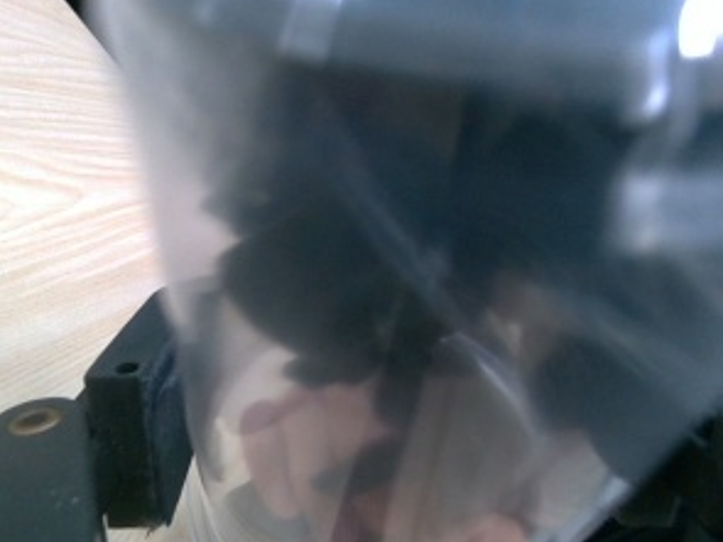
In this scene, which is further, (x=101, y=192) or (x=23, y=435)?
(x=101, y=192)

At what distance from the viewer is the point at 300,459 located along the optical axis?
0.077m

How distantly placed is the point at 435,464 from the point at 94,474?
45 mm

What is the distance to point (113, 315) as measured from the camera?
0.252 m

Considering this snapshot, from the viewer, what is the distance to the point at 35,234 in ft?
0.790

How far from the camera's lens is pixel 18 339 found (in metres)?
0.196

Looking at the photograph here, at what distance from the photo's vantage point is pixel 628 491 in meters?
0.079

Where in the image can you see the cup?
(412, 231)

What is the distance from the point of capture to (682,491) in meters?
0.074

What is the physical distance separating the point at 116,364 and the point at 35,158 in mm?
268

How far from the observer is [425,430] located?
7.5cm

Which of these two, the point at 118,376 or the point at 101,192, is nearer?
the point at 118,376

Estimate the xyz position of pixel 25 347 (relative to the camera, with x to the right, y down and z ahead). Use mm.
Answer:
(-132, 30, 196)

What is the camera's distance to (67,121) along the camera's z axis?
13.08 inches

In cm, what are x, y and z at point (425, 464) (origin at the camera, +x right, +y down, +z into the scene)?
(0.9, 2.7, 7.5)

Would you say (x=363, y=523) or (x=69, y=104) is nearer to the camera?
(x=363, y=523)

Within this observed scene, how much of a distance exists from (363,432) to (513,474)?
0.022 metres

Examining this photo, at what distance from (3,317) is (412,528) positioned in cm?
19.1
